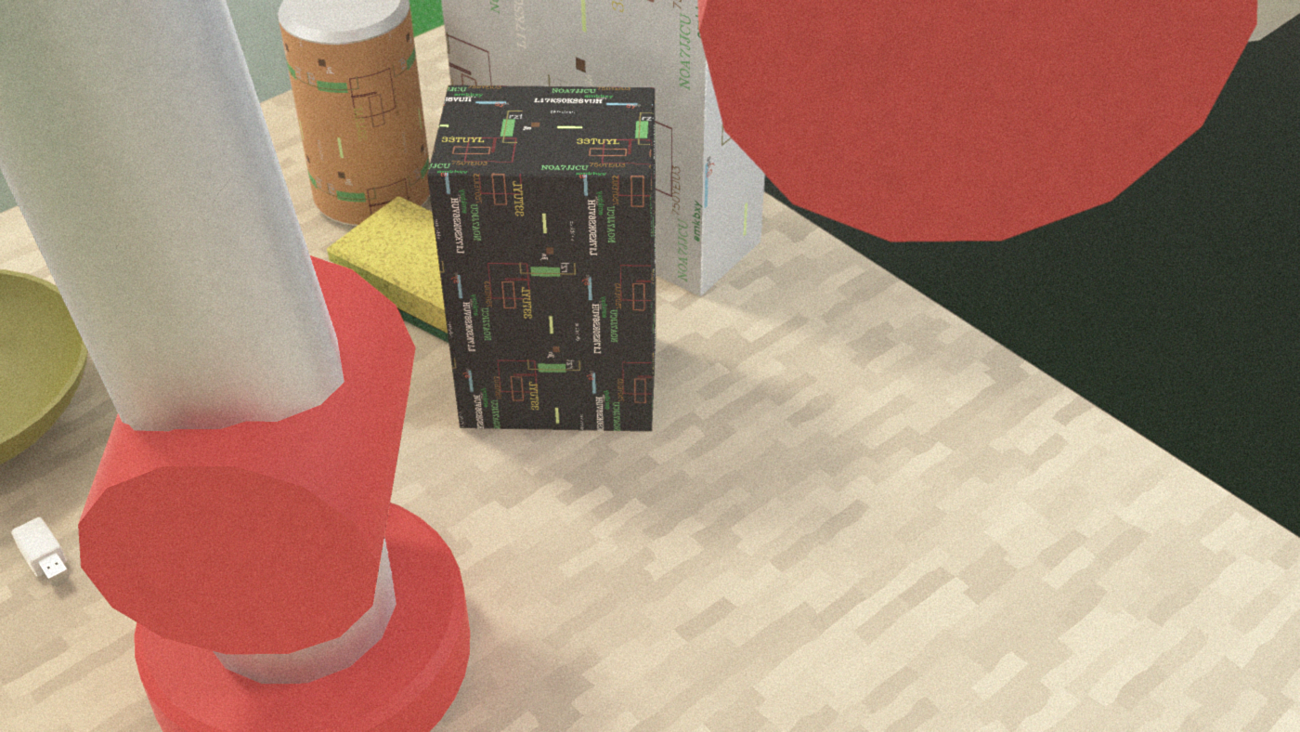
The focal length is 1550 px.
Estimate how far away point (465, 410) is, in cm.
72.3
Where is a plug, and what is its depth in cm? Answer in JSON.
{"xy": [42, 551], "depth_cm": 66.3}
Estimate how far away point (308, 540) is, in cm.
50.3
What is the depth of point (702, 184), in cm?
75.1
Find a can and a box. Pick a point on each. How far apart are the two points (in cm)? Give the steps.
Can: at (357, 103), depth ≈ 78.6 cm
Box: at (548, 254), depth ≈ 65.7 cm
Gap across the image ≈ 13.6 cm
Depth gap = 78.6 - 65.7 = 12.9 cm
Total distance = sqrt(gap across the image^2 + depth gap^2) = sqrt(13.6^2 + 12.9^2) = 18.7 cm
